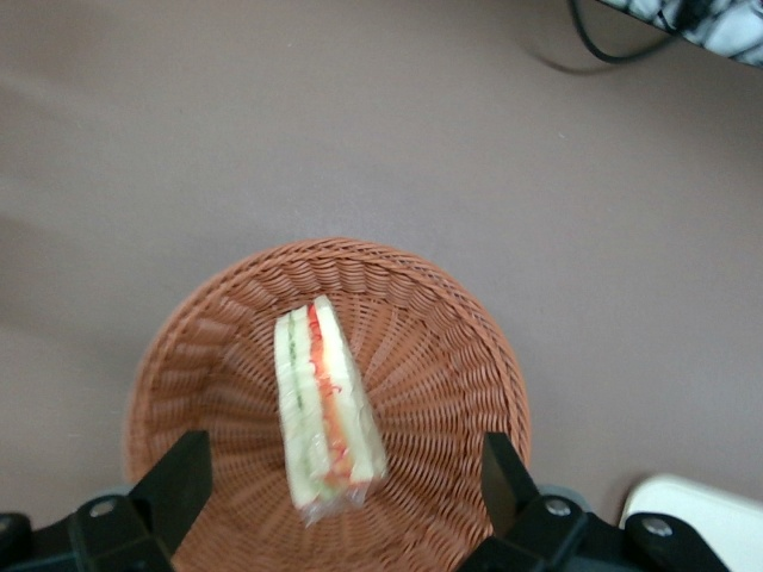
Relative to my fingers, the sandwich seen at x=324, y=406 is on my left.
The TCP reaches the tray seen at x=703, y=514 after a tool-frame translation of 299 millimetres to the right, 185 millimetres down and 219 millimetres forward.
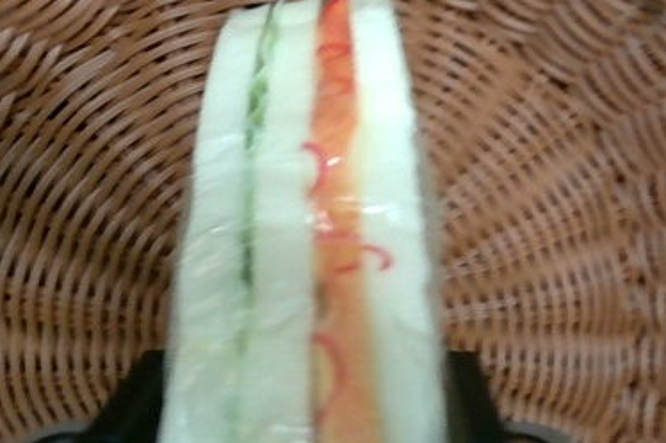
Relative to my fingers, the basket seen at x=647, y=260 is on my right.
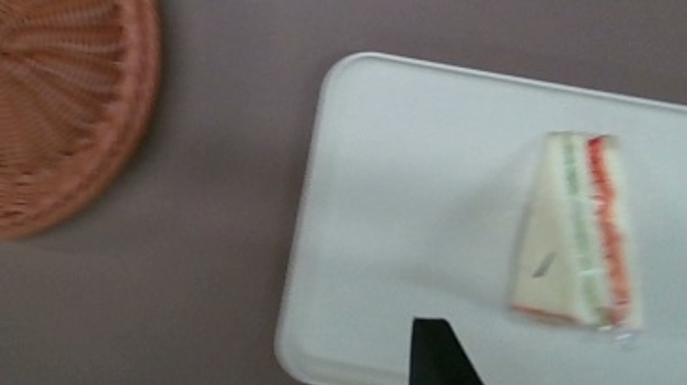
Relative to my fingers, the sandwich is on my right.
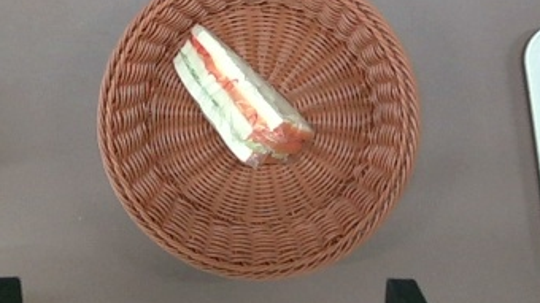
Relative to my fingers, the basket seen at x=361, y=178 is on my right.
